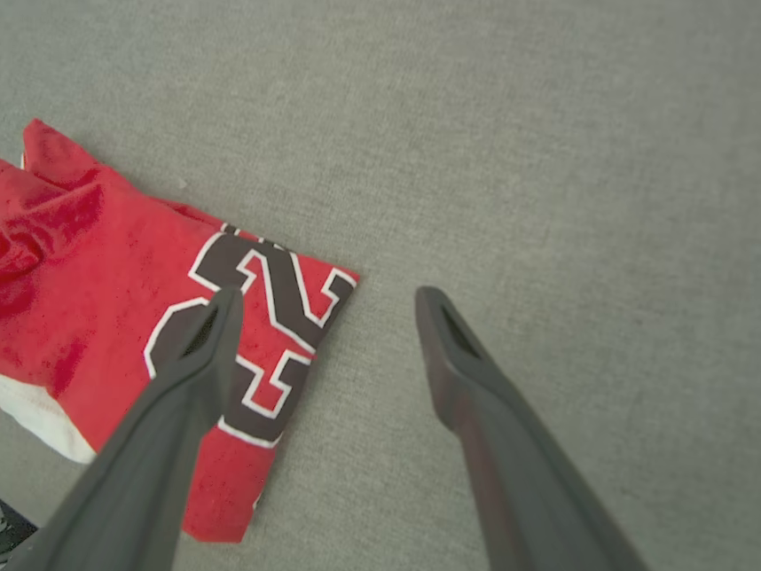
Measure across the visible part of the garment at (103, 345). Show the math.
Real size ≈ 14.7 cm
Opposite edges: (53, 449), (173, 202)
Size in the image = √((173 − 53)² + (449 − 202)²) = 275 px
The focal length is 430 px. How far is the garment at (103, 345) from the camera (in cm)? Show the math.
Depth = focal length × real size / size in the image = 430 × 14.7 / 275 = 23.0 cm
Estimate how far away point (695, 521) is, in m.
0.168
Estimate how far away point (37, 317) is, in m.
0.231
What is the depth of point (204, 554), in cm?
22.4
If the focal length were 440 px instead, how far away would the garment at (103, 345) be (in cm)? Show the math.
Depth = focal length × real size / size in the image = 440 × 14.7 / 275 = 23.5 cm
